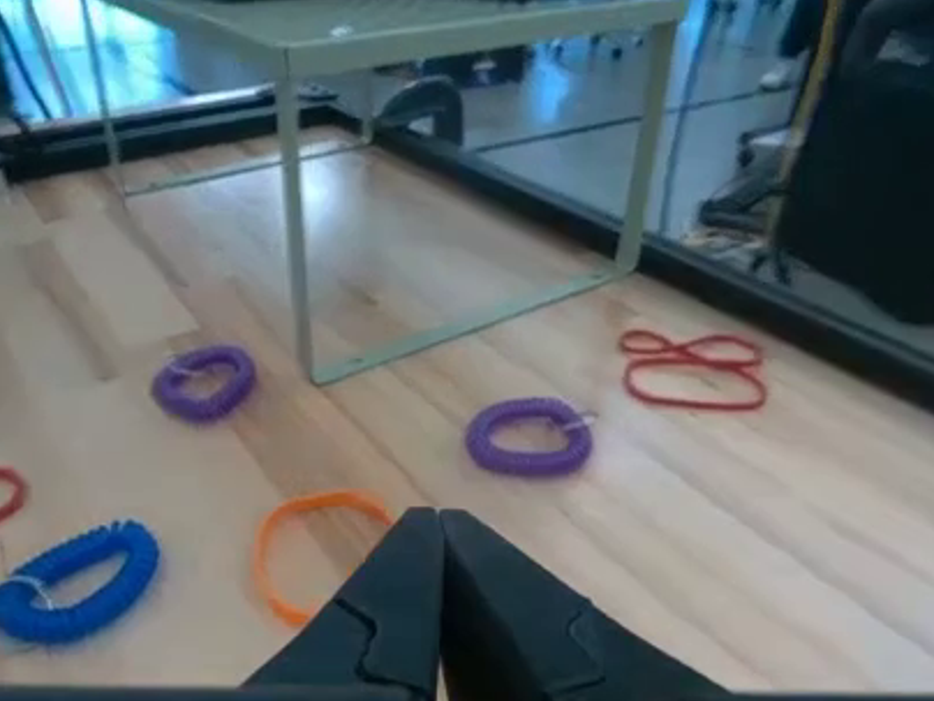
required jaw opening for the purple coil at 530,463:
5 cm
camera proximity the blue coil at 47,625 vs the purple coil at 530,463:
the blue coil
